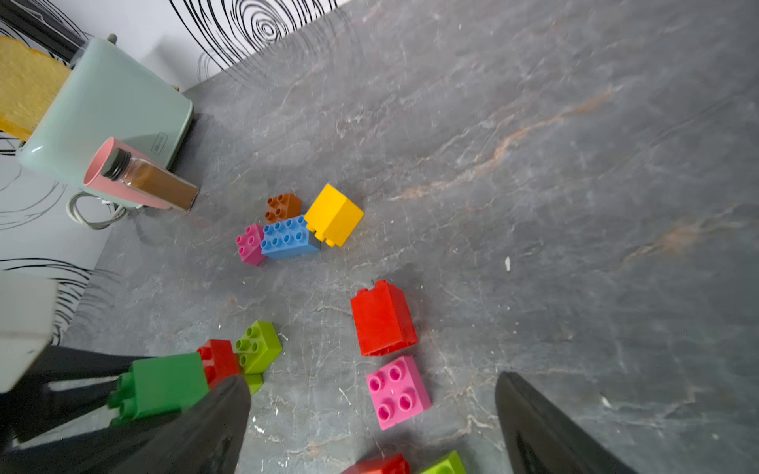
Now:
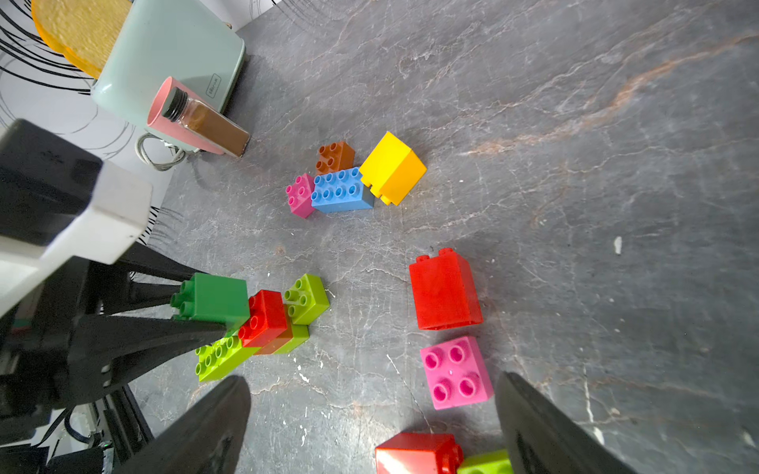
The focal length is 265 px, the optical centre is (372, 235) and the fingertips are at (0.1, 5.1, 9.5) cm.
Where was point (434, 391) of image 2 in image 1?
[379, 412]
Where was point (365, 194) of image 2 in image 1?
[311, 239]
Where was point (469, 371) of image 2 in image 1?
[407, 387]
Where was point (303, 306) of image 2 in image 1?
[254, 353]
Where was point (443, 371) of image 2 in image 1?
[386, 392]
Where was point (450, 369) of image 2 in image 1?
[391, 389]
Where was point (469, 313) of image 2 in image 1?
[403, 335]
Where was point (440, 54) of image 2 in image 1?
[368, 118]
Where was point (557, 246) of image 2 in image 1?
[467, 269]
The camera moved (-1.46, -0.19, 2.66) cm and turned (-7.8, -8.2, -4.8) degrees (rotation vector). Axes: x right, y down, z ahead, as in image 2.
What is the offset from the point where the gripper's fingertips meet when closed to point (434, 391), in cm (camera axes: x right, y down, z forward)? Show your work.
Match in image 1: (379, 412)
Lens distortion: small
With the camera's turn undone = (379, 412) rotated by (7.8, 8.2, 4.8) degrees = (403, 367)
Disparity in x = 403 − 434 = -31 px
Pixels from centre = 403 − 372 = 31 px
Depth = (focal length × move right − pixels from centre × move ahead) ÷ disparity = (265 × (-1.46) − 31 × 2.66) ÷ (-31) = (-386.9 − 82.46) ÷ (-31) = -469.36 ÷ (-31) = 15.1 cm
Right of the camera ≈ 3.6 cm
Down from the camera ≈ 8.2 cm
Offset = (right, down, depth) − fingertips = (3.6, 8.2, 15.1) − (0.1, 5.1, 9.5) = (3.5, 3.1, 5.6) cm
Would the fingertips close on that exact spot? no
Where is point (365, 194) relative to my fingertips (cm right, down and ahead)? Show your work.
Match in image 1: (311, 239)
Lens distortion: small
With the camera's turn undone = (311, 239) rotated by (7.8, 8.2, 4.8) degrees = (351, 200)
Disparity in x = 351 − 365 = -14 px
Pixels from centre = 351 − 372 = -21 px
Depth = (focal length × move right − pixels from centre × move ahead) ÷ disparity = (265 × (-1.46) − (-21) × 2.66) ÷ (-14) = (-386.9 − (-55.86)) ÷ (-14) = -331.04 ÷ (-14) = 23.6 cm
Right of the camera ≈ -0.6 cm
Down from the camera ≈ -3.4 cm
Offset = (right, down, depth) − fingertips = (-0.6, -3.4, 23.6) − (0.1, 5.1, 9.5) = (-0.7, -8.5, 14.1) cm
Would the fingertips close on that exact spot? no
